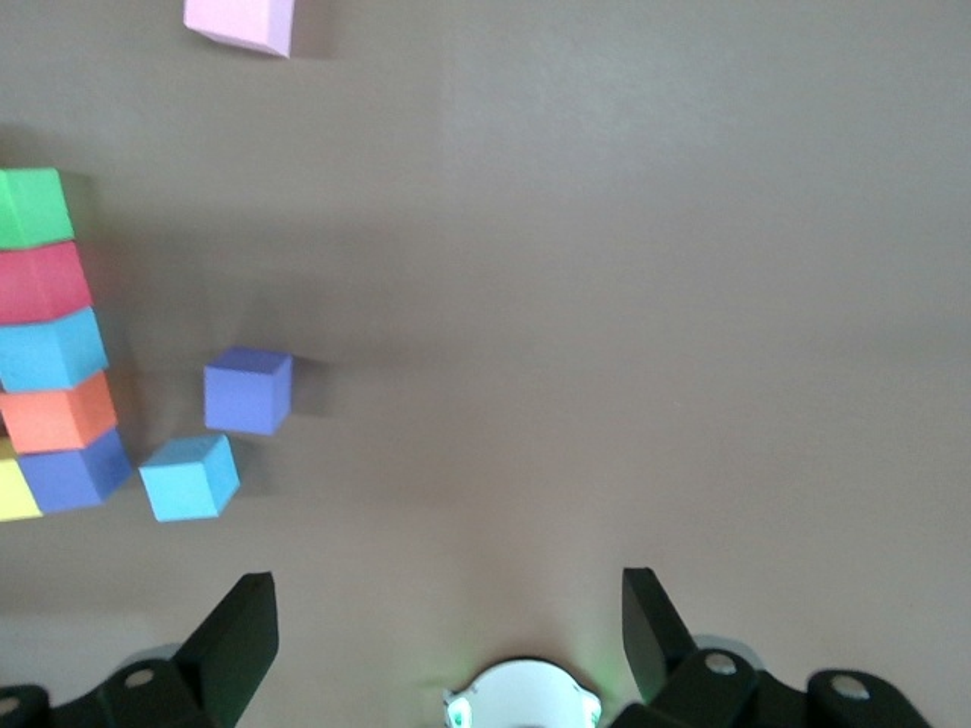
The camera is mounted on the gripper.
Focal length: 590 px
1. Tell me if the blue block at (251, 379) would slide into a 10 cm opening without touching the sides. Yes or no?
Yes.
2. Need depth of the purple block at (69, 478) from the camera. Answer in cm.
54.7 cm.
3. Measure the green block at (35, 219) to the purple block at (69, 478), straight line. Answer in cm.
23.7 cm.
